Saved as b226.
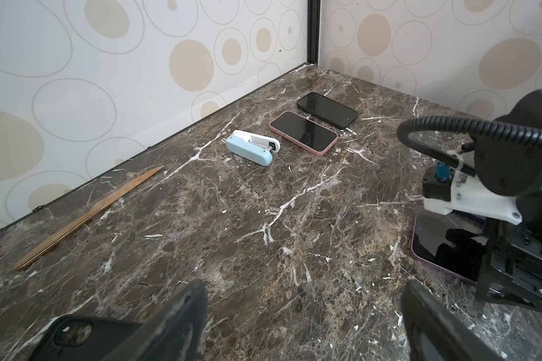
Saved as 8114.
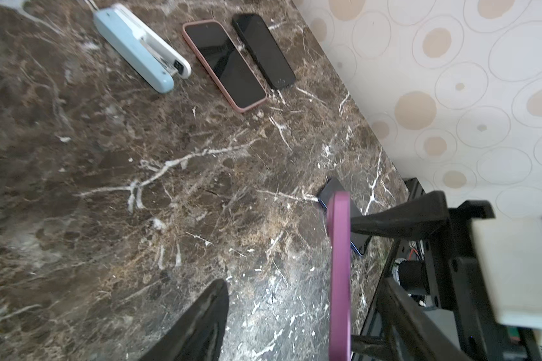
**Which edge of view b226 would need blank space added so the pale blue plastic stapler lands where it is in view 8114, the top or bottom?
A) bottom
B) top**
A

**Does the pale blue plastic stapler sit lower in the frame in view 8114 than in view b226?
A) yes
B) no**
B

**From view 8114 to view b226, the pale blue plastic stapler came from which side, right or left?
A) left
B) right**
A

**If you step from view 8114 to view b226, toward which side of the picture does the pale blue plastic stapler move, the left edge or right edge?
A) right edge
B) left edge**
A

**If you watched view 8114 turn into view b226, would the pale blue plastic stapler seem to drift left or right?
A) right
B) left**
A

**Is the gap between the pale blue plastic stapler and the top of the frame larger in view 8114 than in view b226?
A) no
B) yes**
A

